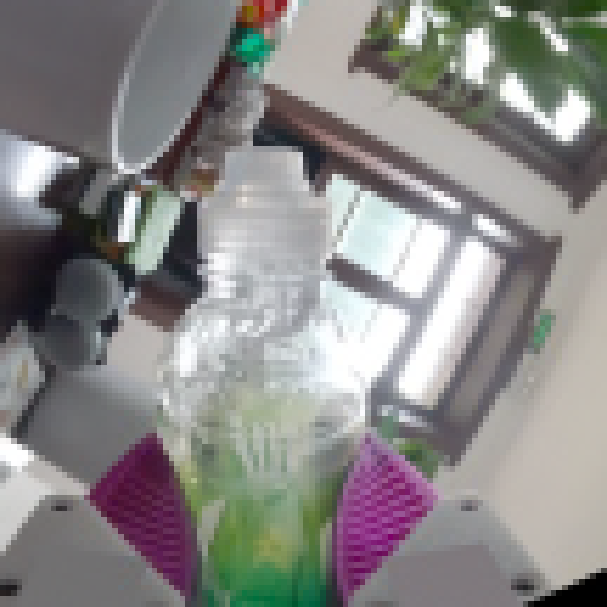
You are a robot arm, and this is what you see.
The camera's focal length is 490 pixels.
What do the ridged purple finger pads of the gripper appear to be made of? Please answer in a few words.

Flexible plastic or rubber

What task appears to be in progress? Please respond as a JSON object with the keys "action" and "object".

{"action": "grasping", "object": "clear bottle"}

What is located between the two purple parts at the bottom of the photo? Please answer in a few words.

A transparent bottle with a green lower part

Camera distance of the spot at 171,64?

approximately 159 millimeters

